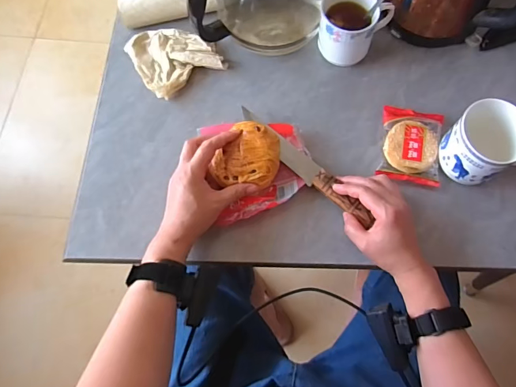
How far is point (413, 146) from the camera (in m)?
0.55
